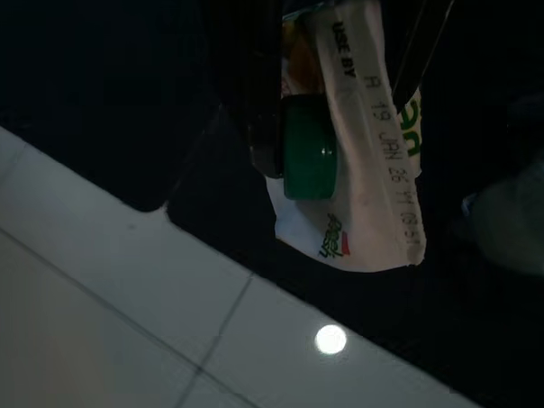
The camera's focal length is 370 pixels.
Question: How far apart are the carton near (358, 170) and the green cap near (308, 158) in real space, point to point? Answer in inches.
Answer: 0.4 inches

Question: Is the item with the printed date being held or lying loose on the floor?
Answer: Held in the gripper

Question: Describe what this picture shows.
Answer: In a dim scene, a dark gripper holds a white printed package with a green cap and a use-by date, with a pale tiled floor and a bright spot of light at the lower left.

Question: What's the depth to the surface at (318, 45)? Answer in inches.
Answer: About 2.7 inches.

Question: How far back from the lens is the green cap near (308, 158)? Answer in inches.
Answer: Maybe 3.1 inches.

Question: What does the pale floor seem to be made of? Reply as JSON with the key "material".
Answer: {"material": "tile"}

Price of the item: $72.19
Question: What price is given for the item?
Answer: The price given is $72.19.

